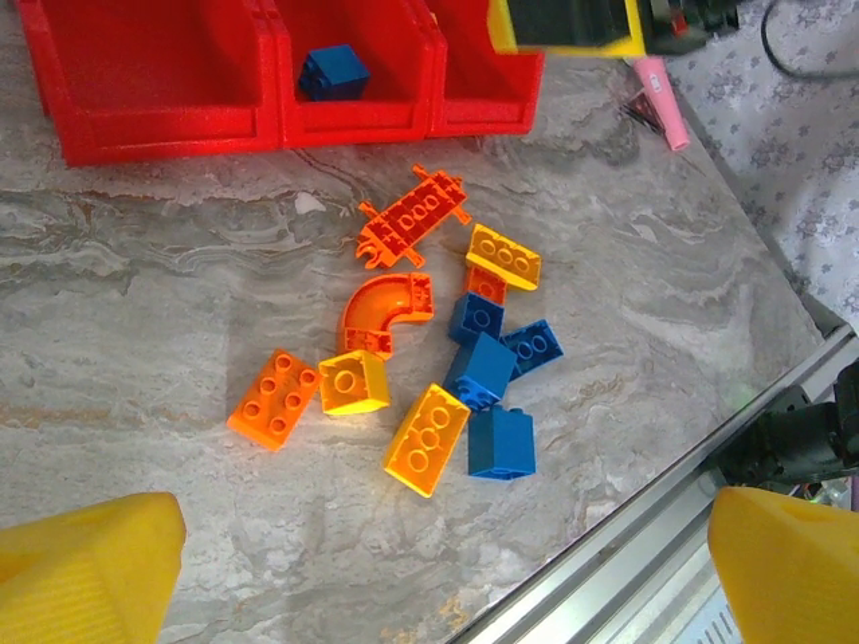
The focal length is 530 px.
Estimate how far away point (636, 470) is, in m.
0.419
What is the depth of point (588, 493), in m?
0.388
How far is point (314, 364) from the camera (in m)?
0.328
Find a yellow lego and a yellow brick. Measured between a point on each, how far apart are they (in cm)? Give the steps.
Yellow lego: at (424, 442), depth ≈ 32.6 cm
Yellow brick: at (497, 254), depth ≈ 40.9 cm
Offset in the image plane ≈ 13.8 cm
Depth offset = 40.9 - 32.6 = 8.3 cm
Total distance = √(offset in the image plane² + depth offset²) = √(13.8² + 8.3²) = 16.1 cm
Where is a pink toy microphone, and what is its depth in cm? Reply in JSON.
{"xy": [648, 67], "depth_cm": 65.8}
